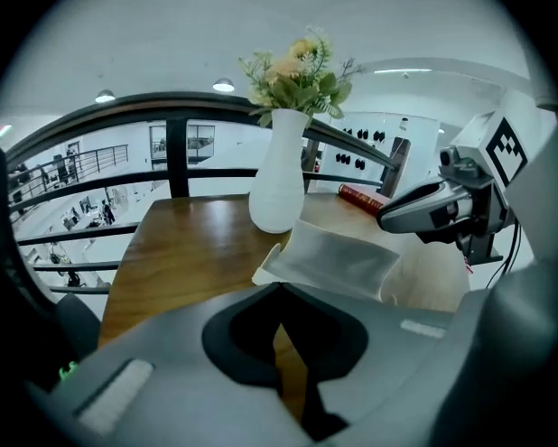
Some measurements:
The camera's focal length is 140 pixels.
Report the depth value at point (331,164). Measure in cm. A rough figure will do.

Depth: 417 cm.

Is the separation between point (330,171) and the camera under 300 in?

yes

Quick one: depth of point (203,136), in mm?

Maybe 4161 mm.

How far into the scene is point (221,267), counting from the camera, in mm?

Depth: 170 mm.

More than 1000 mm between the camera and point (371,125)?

yes

